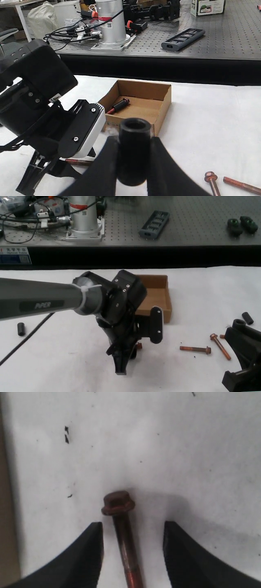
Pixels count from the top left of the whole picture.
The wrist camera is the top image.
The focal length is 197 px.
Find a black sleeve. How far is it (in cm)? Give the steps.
Position in the image: (133, 138)
Edges: (132, 186), (136, 117)
Size in the image = √((136 − 132)² + (186 − 117)²) = 69 px
Real size ≈ 3.6 cm
Distance = focal length × real size / size in the image = 197 × 3.6 / 69 = 10.3 cm
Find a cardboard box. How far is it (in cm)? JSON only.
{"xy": [163, 106], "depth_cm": 43.3}
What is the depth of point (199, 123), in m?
0.434
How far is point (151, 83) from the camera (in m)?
0.503
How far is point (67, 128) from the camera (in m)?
0.239
